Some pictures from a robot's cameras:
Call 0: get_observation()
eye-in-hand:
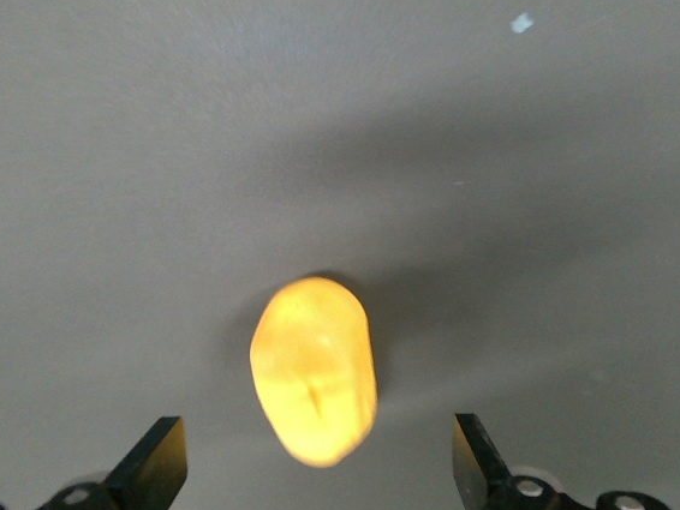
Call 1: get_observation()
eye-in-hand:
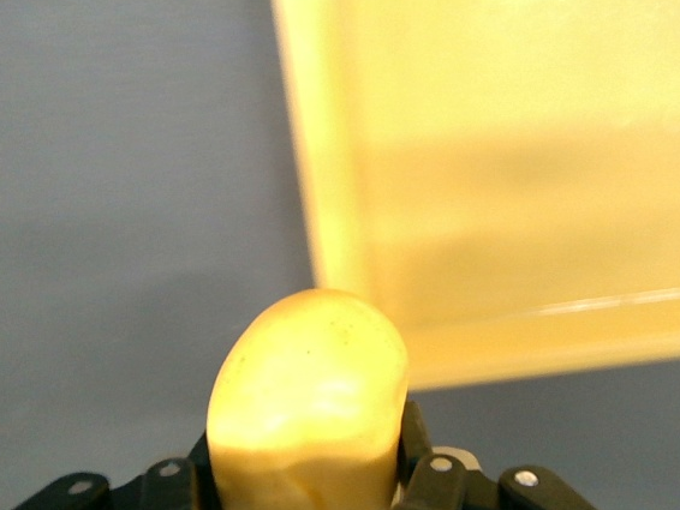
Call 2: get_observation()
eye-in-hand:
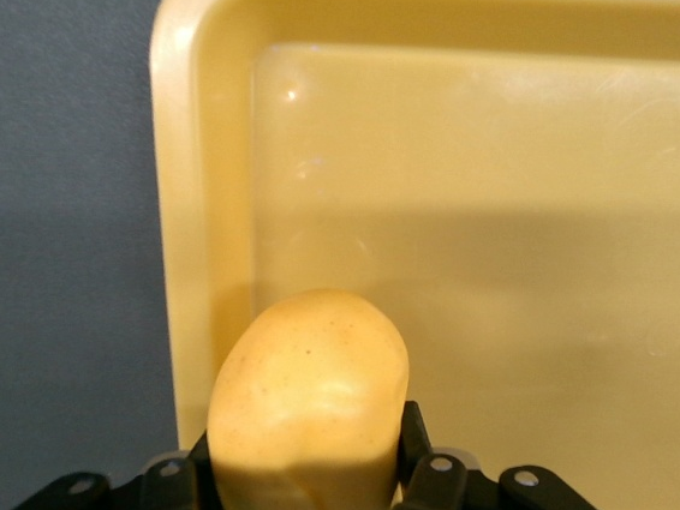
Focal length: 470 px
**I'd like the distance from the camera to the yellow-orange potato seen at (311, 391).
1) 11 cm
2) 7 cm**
1

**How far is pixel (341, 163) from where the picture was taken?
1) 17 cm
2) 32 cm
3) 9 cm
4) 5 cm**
1

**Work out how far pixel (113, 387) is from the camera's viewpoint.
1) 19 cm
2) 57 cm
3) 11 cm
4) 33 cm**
1

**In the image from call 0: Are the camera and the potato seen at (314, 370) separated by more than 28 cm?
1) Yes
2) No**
2

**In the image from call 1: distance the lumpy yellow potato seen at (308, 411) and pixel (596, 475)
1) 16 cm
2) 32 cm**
2

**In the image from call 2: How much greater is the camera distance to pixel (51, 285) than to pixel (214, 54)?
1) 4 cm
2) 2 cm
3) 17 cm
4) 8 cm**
1

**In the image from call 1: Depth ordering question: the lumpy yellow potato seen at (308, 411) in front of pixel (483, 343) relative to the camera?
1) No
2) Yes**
2

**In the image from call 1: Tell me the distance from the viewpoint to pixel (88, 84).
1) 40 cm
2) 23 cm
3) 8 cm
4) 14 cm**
2

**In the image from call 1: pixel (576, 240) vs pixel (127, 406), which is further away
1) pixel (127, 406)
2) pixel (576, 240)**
1

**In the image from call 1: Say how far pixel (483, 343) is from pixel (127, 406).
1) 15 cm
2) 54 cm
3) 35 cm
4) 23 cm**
4

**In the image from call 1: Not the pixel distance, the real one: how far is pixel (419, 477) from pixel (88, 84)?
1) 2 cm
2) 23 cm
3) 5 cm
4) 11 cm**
2

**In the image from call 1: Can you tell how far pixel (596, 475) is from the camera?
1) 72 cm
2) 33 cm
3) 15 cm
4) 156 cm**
2

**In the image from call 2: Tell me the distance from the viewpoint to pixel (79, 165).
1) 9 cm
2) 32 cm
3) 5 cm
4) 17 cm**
4

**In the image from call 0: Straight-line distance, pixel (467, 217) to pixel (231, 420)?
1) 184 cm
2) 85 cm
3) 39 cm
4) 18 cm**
4

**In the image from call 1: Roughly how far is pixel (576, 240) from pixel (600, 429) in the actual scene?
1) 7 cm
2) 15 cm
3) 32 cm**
2

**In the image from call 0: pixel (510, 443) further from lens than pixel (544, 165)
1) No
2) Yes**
2

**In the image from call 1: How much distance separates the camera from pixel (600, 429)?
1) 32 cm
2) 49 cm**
1

